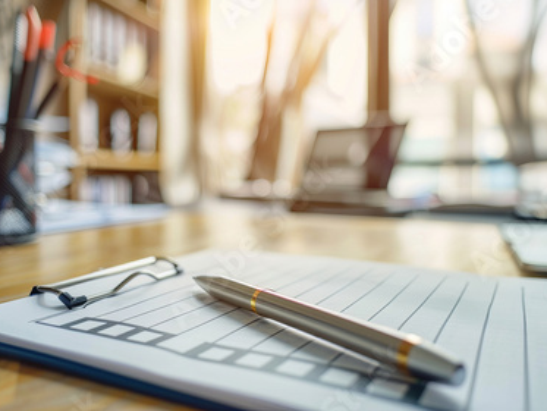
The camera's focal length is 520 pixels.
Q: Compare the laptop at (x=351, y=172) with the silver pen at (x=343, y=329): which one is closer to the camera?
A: the silver pen
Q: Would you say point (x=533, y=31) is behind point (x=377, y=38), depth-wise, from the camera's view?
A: no
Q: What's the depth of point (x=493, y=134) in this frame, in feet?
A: approximately 5.0ft
